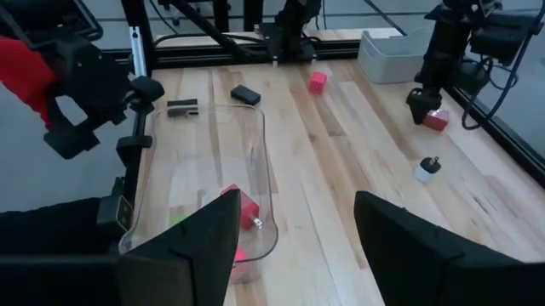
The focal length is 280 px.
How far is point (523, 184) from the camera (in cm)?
51.8
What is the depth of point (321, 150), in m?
0.54
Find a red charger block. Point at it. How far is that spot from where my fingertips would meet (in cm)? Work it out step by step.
Where the fingertips would meet: at (298, 201), depth ≈ 10.9 cm
Red charger block: at (318, 79), depth ≈ 65.4 cm
Ahead = object depth - fingertip depth = 65.4 - 10.9 = 54.5 cm
Right of the fingertips ≈ 10.1 cm
Down from the fingertips ≈ -19.8 cm
Total distance = sqrt(ahead^2 + right^2 + down^2) = sqrt(54.5^2 + 10.1^2 + (-19.8)^2) = 58.9 cm
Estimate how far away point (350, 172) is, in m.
0.51
